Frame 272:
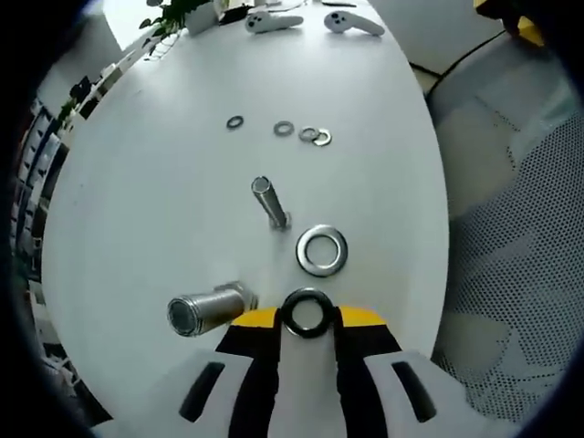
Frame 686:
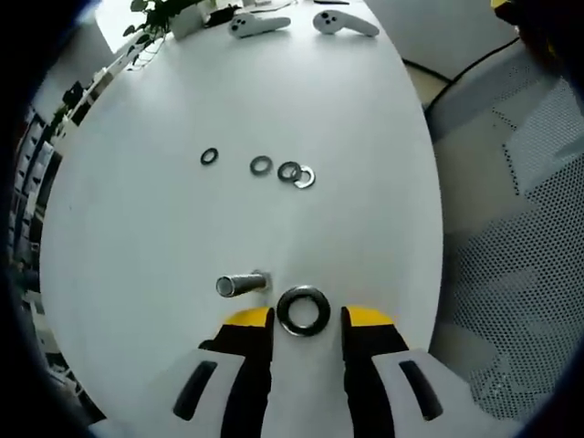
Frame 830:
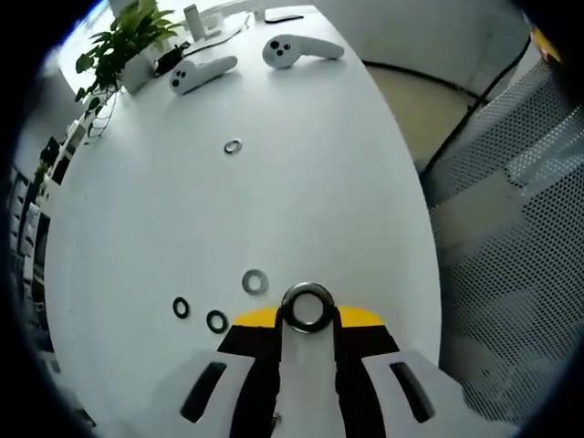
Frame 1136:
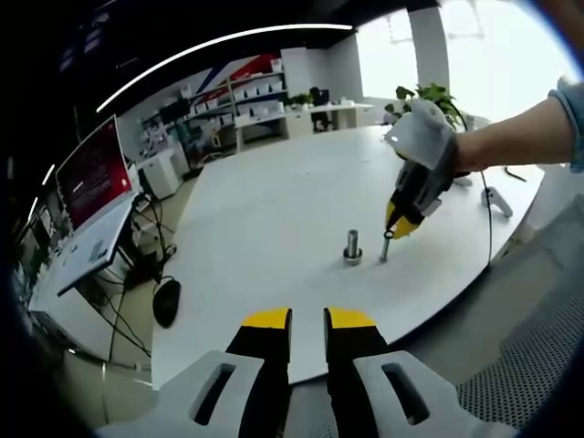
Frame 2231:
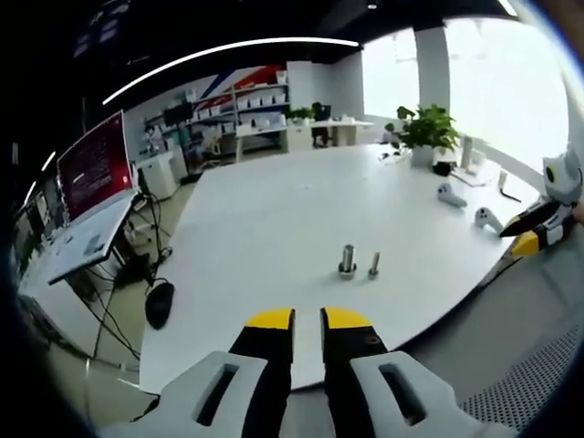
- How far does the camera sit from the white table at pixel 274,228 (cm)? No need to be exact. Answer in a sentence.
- In this image, the depth of the white table at pixel 274,228 is roughly 51 cm.
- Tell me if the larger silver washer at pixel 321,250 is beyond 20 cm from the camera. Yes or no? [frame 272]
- no
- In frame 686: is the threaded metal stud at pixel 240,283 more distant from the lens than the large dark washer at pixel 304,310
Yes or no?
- no
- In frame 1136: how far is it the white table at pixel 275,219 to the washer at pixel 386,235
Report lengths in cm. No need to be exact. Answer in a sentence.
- A string stretched from the white table at pixel 275,219 to the washer at pixel 386,235 would measure 29 cm.
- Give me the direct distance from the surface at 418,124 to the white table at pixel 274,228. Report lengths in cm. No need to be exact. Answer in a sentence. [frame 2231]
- The surface at 418,124 and the white table at pixel 274,228 are 87 cm apart.
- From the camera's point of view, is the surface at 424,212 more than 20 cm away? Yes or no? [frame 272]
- no
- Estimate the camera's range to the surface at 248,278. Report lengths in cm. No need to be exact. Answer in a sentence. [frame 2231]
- From where the picture was taken, the surface at 248,278 is about 37 cm away.
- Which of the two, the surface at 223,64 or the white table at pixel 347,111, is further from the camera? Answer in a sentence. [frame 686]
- Seen from the camera, of the surface at 223,64 and the white table at pixel 347,111 the further one is the surface at 223,64.
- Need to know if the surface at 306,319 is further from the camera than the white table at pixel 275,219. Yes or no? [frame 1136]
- no
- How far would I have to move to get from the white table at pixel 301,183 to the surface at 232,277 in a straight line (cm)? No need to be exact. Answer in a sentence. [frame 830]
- Taking depth into account, the white table at pixel 301,183 and the surface at 232,277 are 10 cm apart.
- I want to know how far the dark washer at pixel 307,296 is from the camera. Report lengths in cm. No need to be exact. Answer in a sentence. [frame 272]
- The dark washer at pixel 307,296 sits 13 cm from the camera.
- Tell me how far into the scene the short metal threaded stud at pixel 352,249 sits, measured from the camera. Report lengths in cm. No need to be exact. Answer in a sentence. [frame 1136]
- Seen from the camera, the short metal threaded stud at pixel 352,249 lies at a depth of 33 cm.
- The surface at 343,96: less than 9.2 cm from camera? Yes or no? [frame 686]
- no
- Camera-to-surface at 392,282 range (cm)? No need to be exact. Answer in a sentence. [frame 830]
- In camera coordinates, the surface at 392,282 has a depth of 13 cm.
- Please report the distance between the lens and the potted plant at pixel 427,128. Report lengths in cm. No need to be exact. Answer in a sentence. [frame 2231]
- The potted plant at pixel 427,128 sits 74 cm from the camera.
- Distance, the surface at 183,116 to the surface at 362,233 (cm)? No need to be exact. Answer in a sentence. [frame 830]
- The direct distance between the surface at 183,116 and the surface at 362,233 works out to 29 cm.
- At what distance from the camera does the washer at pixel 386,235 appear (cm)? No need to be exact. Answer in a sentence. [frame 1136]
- The camera sees the washer at pixel 386,235 at a depth of 30 cm.
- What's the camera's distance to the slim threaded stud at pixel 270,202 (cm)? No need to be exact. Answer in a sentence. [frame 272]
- In camera coordinates, the slim threaded stud at pixel 270,202 has a depth of 10 cm.
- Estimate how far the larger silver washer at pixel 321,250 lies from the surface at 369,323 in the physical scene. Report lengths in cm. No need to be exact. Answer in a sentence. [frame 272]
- A straight line from the surface at 369,323 to the larger silver washer at pixel 321,250 would be 7 cm long.
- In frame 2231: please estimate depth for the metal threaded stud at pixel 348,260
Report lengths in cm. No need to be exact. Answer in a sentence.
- The metal threaded stud at pixel 348,260 has a depth from the camera of 33 cm.
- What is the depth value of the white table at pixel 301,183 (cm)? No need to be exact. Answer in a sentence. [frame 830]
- The camera is separated from the white table at pixel 301,183 by 16 cm.
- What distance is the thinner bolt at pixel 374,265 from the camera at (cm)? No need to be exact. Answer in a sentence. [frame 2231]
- The thinner bolt at pixel 374,265 lies at roughly 34 cm from the camera.
